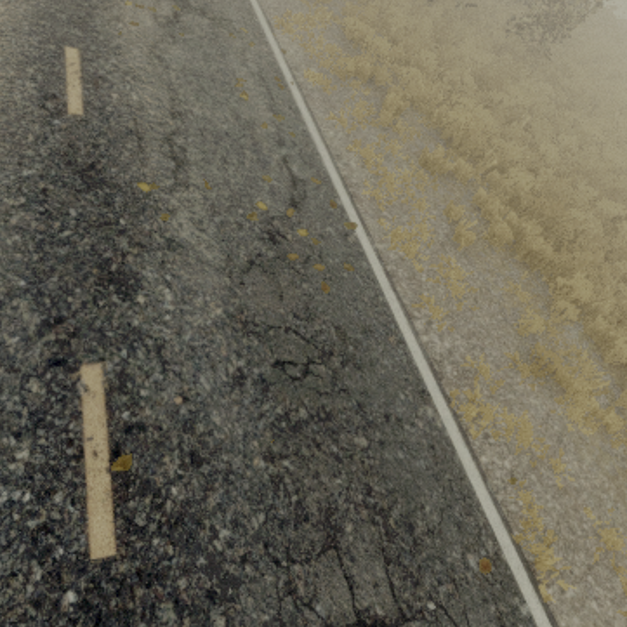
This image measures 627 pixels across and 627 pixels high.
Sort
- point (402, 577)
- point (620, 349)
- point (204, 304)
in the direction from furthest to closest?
1. point (620, 349)
2. point (204, 304)
3. point (402, 577)

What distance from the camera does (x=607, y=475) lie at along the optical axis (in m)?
7.09

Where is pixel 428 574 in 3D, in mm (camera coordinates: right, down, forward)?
(962, 2154, 5223)

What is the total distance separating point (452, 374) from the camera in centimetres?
697

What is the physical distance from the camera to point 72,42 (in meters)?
7.27

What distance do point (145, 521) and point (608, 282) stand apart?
7.98 meters

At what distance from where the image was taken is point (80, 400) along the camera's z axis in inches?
185

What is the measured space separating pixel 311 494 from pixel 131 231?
3178 millimetres

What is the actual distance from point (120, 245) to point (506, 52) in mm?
13490

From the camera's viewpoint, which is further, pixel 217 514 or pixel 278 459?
pixel 278 459

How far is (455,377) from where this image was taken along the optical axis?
6956 millimetres

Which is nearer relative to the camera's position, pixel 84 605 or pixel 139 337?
pixel 84 605

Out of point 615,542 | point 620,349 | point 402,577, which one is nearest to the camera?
point 402,577

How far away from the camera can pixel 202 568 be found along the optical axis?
4.43m

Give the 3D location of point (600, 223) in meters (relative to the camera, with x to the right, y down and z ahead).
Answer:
(5.22, -1.72, 10.23)

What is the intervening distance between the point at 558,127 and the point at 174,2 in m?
9.01

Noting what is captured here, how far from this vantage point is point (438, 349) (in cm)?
710

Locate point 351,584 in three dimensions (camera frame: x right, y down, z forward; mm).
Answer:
(289, 2094, 4864)

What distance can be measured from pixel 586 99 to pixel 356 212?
10.4m

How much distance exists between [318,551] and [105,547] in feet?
5.50

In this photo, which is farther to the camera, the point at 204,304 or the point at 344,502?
the point at 204,304

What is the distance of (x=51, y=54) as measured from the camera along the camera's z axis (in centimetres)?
695

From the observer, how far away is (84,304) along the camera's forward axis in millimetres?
5161
